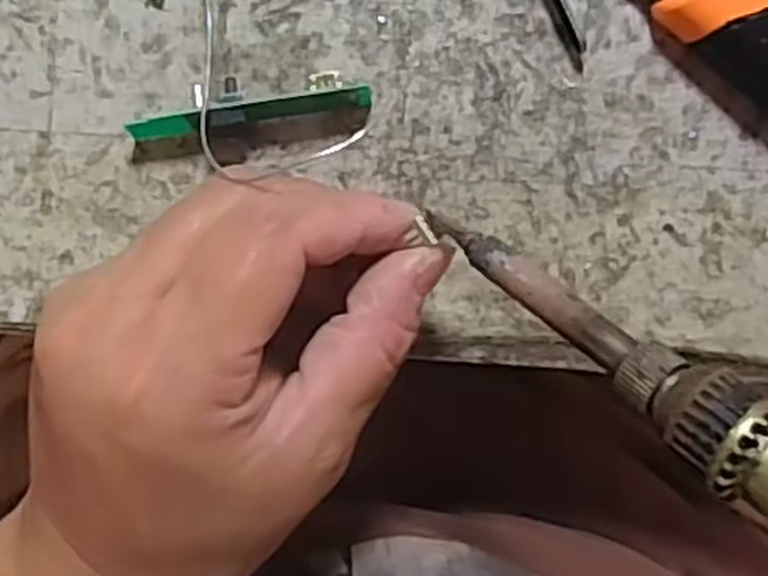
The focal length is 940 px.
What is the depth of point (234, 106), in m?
0.232
